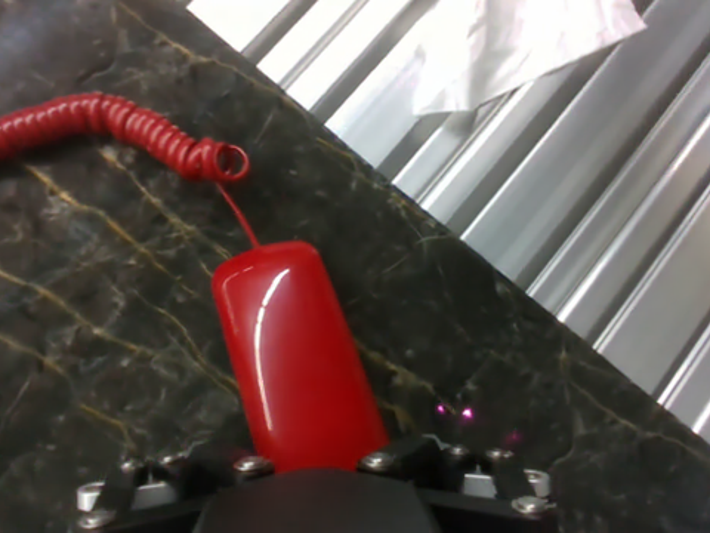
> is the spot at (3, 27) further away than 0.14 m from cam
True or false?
True.
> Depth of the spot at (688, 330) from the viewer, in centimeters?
~31.4 cm.
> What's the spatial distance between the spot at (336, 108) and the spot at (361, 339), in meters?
~0.103 m.
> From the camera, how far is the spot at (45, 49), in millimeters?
~275 mm.
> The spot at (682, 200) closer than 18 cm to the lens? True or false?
False.
